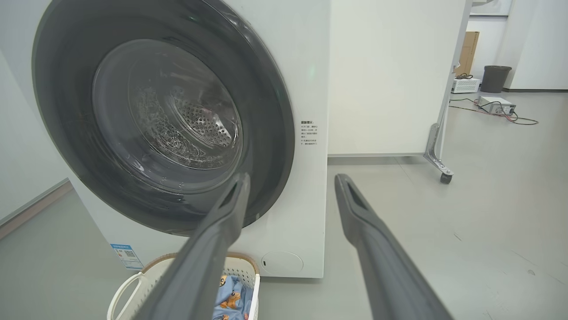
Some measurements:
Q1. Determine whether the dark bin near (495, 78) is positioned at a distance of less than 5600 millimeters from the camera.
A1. yes

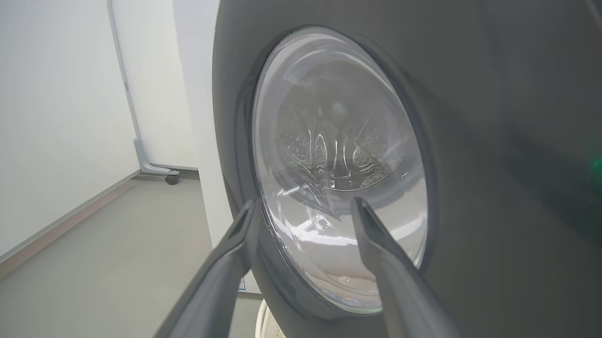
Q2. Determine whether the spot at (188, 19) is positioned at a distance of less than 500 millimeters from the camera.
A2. yes

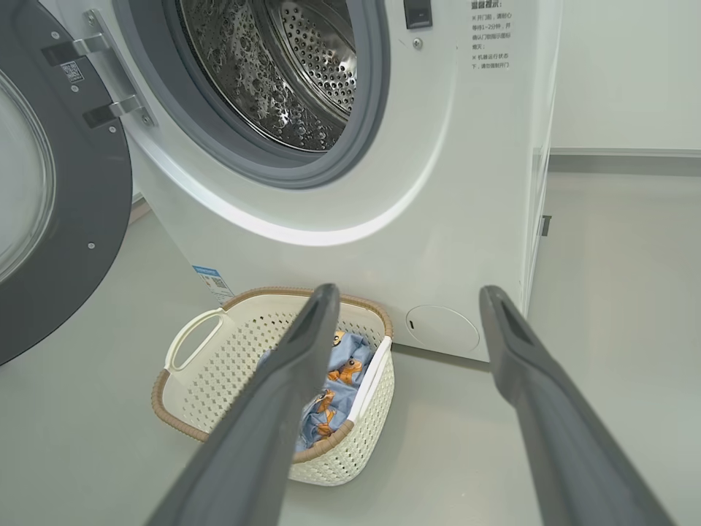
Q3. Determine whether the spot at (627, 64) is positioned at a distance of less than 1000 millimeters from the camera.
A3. yes

